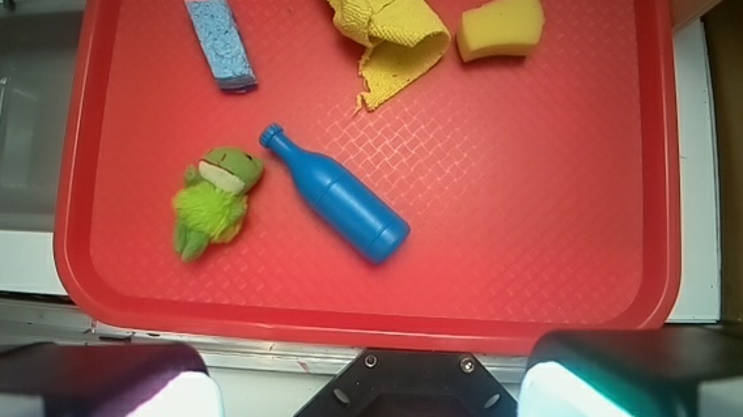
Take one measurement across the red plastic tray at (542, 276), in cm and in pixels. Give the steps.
Physical size ≈ 42.7 cm
Edge pixels: (70, 110), (676, 142)
Size in the image = √((676 − 70)² + (142 − 110)²) = 607 px
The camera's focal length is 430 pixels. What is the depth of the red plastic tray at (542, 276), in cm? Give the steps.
Distance from the camera = focal length × physical size ÷ size in the image = 430 × 42.7 ÷ 607 = 30.2 cm
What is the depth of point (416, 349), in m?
0.280
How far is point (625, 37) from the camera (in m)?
0.310
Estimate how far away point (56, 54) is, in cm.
32.7
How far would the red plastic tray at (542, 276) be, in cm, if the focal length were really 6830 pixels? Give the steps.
Distance from the camera = focal length × physical size ÷ size in the image = 6830 × 42.7 ÷ 607 = 480.5 cm
